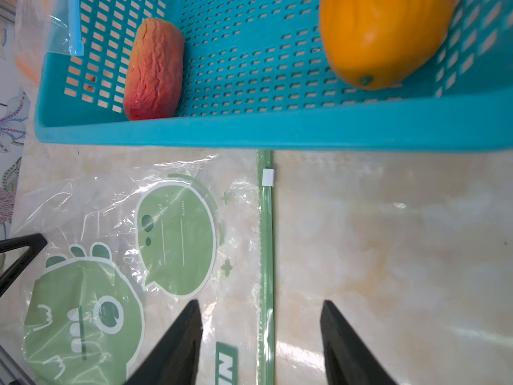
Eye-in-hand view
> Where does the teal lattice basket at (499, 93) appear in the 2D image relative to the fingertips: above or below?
In the 2D image, the teal lattice basket at (499, 93) is above the fingertips.
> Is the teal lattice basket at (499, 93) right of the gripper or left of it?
Right, judging by the image.
